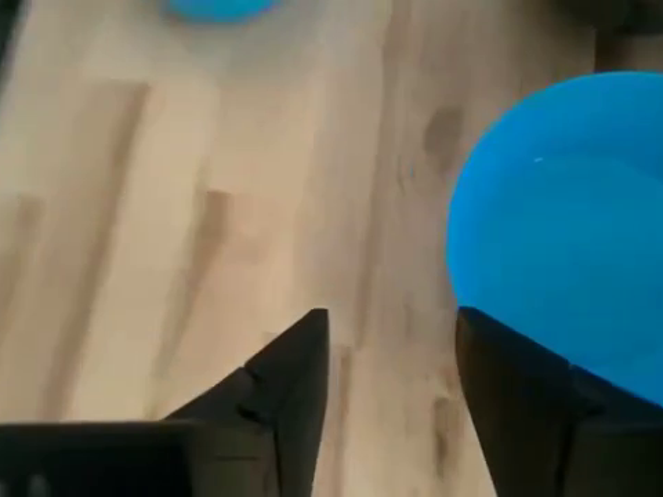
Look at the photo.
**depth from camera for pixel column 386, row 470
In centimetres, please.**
17.8cm.

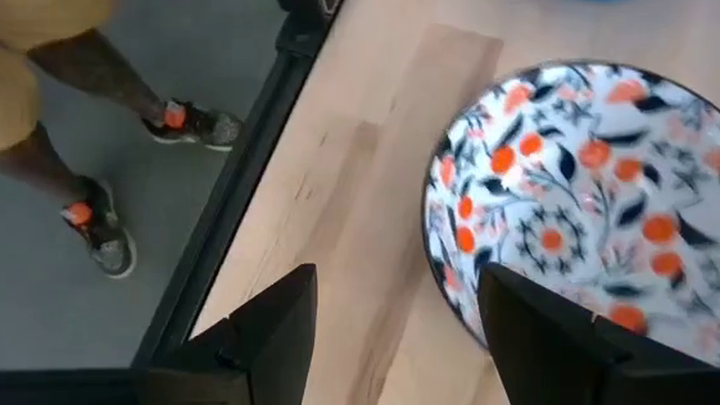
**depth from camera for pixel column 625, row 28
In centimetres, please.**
22.1cm.

